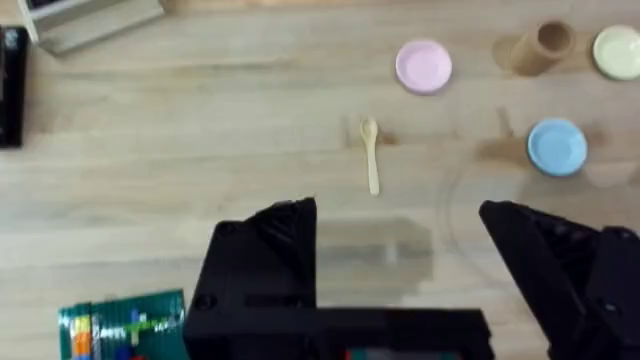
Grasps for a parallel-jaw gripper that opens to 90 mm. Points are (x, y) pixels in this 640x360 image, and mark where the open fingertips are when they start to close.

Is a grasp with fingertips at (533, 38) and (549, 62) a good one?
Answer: No

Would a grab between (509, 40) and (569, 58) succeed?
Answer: Yes

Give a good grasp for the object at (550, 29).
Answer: [[519, 30], [560, 70]]

